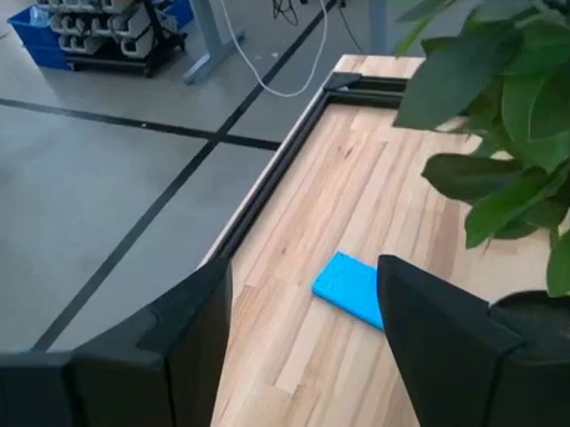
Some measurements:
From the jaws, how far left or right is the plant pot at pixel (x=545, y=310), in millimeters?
right: 226
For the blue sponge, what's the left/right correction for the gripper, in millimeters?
right: 80
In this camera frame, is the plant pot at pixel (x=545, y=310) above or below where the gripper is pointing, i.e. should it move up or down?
down
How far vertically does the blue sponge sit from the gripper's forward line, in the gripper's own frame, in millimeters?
down: 197
